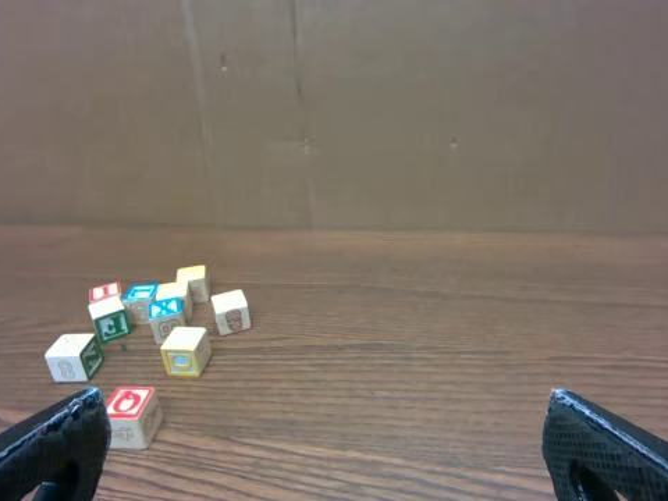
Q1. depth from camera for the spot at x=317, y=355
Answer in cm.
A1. 40.0 cm, roughly.

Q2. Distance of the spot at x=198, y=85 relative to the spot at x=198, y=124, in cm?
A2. It comes to 5.3 cm.

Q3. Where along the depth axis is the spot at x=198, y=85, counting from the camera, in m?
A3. It's roughly 0.602 m from the lens.

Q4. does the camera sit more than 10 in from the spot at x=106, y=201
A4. yes

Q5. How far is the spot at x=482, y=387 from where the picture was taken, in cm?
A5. Approximately 35.5 cm.

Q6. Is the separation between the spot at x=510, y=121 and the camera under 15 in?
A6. no

